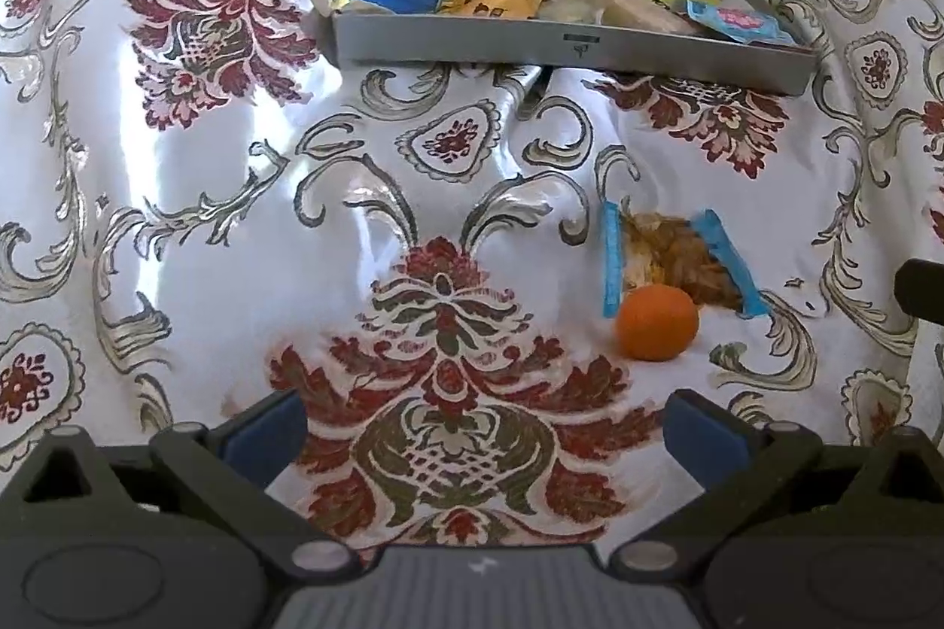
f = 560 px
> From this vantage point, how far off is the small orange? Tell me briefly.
Close to 23.7 centimeters.
